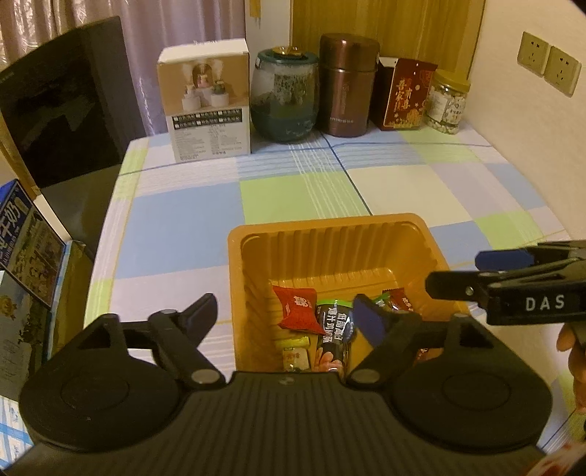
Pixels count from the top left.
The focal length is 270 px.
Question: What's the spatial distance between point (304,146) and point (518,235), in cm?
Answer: 42.0

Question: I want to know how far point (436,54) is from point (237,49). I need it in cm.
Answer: 48.9

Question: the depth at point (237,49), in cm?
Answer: 32.2

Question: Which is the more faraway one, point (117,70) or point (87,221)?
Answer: point (87,221)

